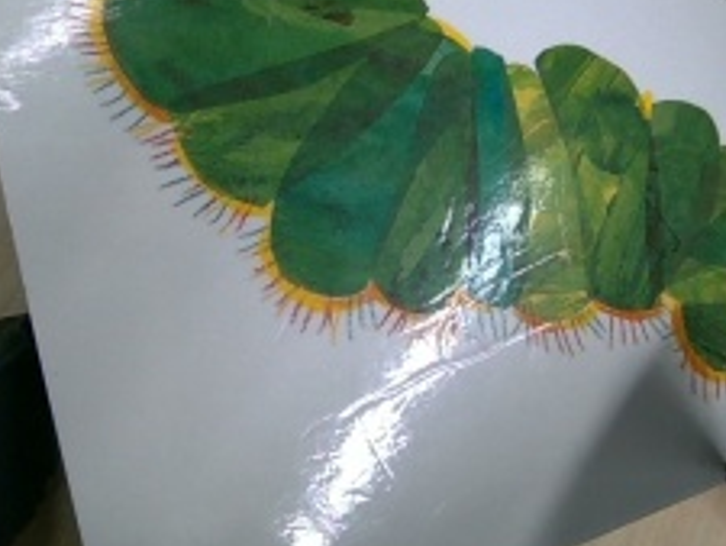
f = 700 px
### How far is pixel (182, 98) from me, looking through this camera in cm?
7.9 cm

### How far is pixel (114, 544) from me, looking through this camera in cm?
6.9 cm

### How far is pixel (627, 369) from me, looking through this camera in cm?
8.8 cm

### How far is pixel (311, 525) from me, looking through this camera in cm?
7.3 cm

### How far is pixel (140, 214) from me, looking through this camera in cm?
7.6 cm

### How far is pixel (317, 33) from me, looking through this camera in cm?
9.5 cm

### what depth is pixel (272, 363) at
Report lengths in cm.
7.6 cm

